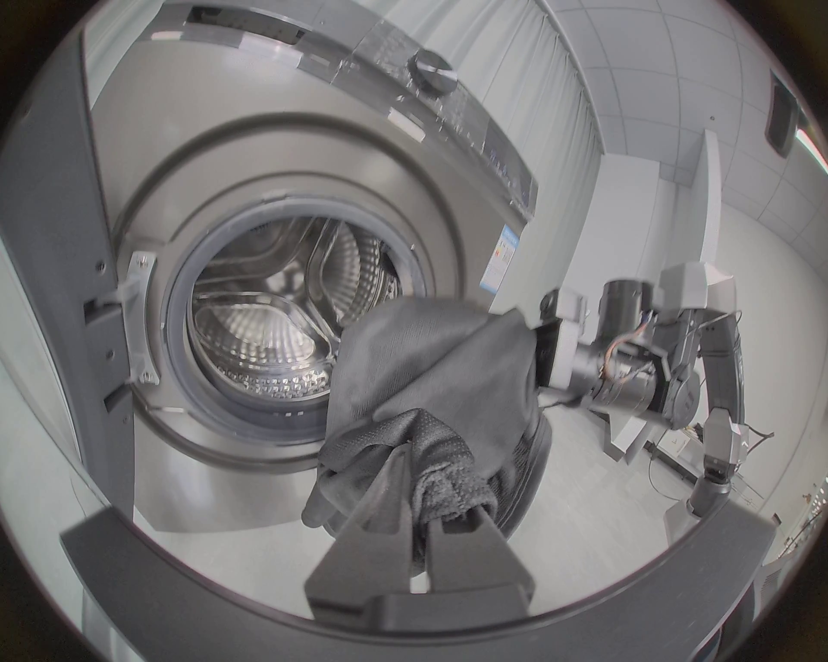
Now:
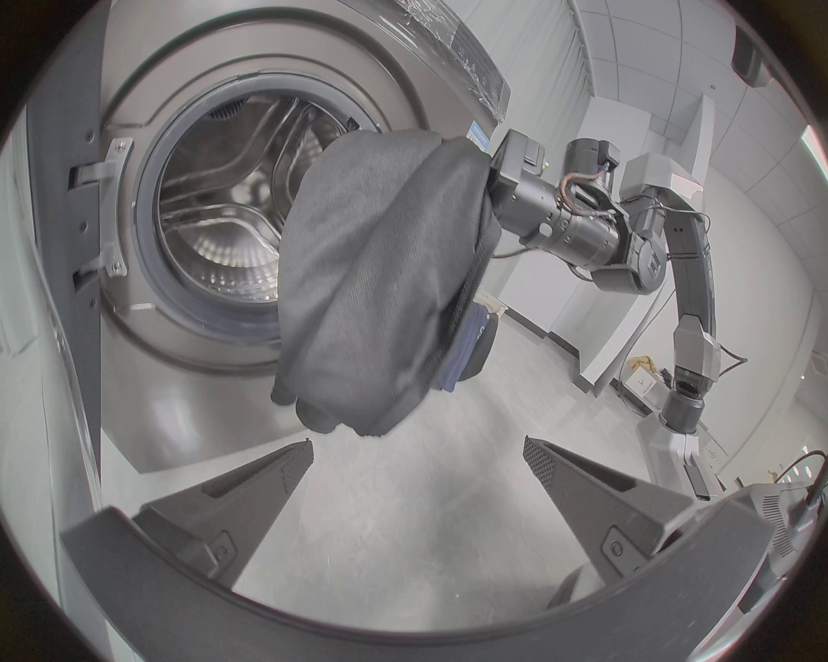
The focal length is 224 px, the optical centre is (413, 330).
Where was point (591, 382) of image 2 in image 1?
[623, 449]
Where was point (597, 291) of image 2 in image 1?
hidden
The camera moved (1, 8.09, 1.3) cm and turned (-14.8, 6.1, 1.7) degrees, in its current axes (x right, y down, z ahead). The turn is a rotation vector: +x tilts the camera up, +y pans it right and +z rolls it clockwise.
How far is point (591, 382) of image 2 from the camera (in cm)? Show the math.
Same point in image 1: (623, 449)
Lens distortion: too large to triangulate
Depth ≈ 140.8 cm
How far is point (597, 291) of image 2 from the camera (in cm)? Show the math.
Same point in image 1: hidden, so can't triangulate
Depth ≈ 192.9 cm
